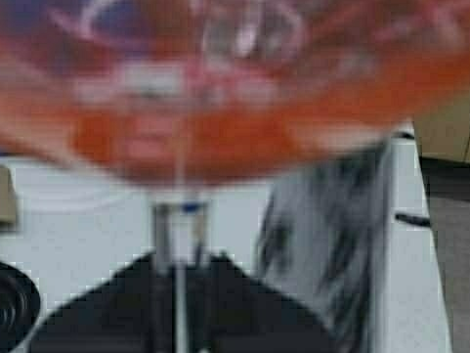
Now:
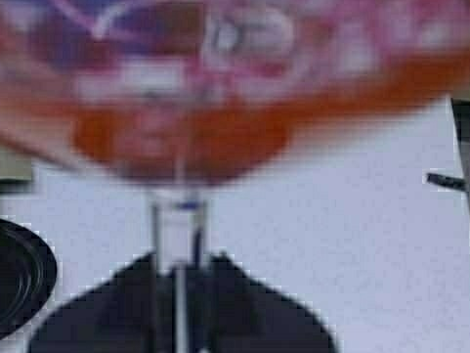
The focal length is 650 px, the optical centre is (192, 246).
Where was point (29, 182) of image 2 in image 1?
[14, 221]
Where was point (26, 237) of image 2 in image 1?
[11, 274]
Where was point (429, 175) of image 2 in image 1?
[397, 215]
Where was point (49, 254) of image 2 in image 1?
[33, 289]
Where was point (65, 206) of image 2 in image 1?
[50, 246]
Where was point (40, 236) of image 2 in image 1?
[25, 274]
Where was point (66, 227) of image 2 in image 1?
[50, 265]
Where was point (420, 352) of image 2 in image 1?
out of view
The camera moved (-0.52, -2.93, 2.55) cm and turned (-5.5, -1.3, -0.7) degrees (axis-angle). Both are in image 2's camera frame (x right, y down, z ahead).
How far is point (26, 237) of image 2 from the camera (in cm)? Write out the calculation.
In image 1: (11, 274)
Lens distortion: small
Without the rotation = (11, 274) rotated by (5.5, 1.3, 0.7) degrees = (27, 209)
Disparity in y = 209 - 237 = -28 px
Pixels from centre = 209 - 246 = -37 px
Depth = (focal length * move down - pixels from centre * move ahead) / disparity = (650 * (-2.93) - (-37) * 2.55) / (-28) = (-1904.5 - (-94.35)) / (-28) = -1810.15 / (-28) = 64.6 cm
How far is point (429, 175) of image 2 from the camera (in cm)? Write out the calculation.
In image 1: (397, 215)
Lens distortion: small
Without the rotation = (397, 215) rotated by (5.5, 1.3, 0.7) degrees = (416, 154)
Disparity in y = 154 - 175 = -21 px
Pixels from centre = 154 - 246 = -92 px
Depth = (focal length * move down - pixels from centre * move ahead) / disparity = (650 * (-2.93) - (-92) * 2.55) / (-21) = (-1904.5 - (-234.6)) / (-21) = -1669.9 / (-21) = 79.5 cm
